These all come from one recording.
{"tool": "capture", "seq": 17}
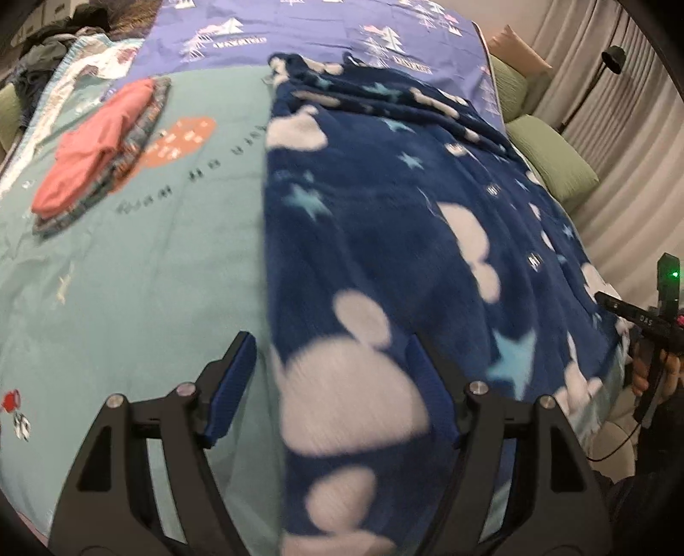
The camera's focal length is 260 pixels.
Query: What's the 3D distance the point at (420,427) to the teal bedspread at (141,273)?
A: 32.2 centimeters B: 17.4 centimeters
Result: B
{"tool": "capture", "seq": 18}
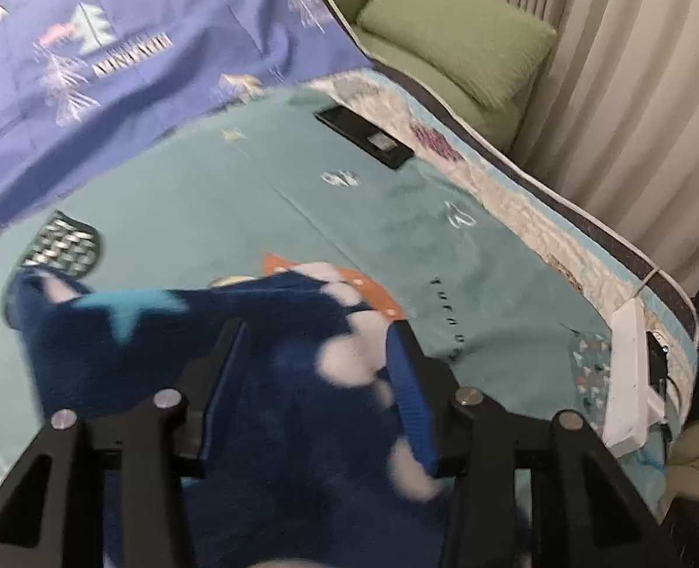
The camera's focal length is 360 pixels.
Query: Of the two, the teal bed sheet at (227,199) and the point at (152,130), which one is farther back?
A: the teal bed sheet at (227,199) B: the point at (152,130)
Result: B
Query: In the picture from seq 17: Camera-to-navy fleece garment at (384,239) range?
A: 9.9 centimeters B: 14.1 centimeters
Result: B
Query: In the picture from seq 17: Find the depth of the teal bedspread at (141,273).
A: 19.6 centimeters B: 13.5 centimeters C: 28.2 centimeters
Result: B
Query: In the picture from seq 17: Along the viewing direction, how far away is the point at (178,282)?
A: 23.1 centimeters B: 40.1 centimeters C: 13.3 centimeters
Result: C
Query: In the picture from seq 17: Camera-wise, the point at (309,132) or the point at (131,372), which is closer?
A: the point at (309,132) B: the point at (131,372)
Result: B
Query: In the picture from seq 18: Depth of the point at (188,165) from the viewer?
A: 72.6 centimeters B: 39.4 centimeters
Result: B
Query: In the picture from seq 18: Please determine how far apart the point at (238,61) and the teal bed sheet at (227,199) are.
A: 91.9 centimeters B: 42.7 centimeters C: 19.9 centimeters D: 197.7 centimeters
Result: B
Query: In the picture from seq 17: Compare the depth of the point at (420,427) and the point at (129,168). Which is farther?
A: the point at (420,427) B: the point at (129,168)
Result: B
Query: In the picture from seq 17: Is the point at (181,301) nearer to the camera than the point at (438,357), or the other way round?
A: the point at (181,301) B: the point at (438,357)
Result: B
